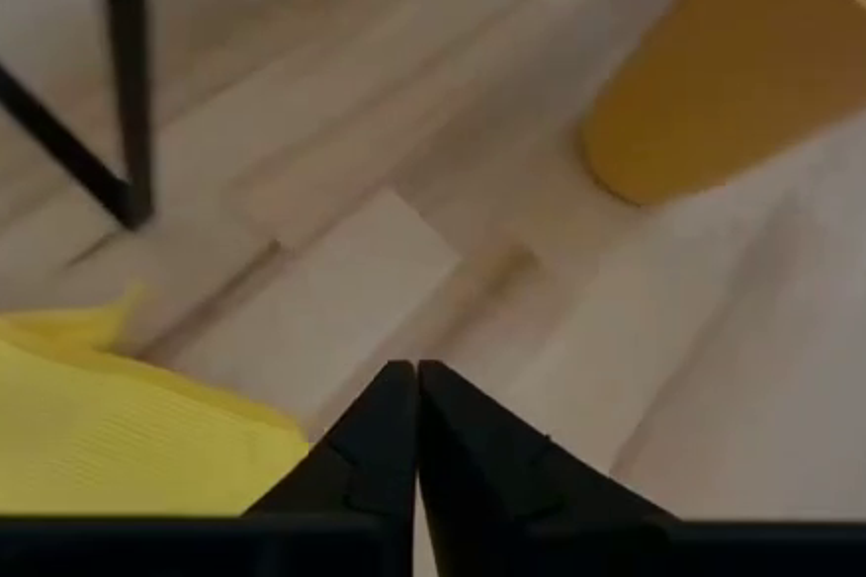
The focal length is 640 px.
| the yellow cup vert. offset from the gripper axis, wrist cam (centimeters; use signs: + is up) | +6.7 |
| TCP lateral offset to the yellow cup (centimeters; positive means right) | +12.1 |
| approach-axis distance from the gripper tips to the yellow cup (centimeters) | 9.5 |
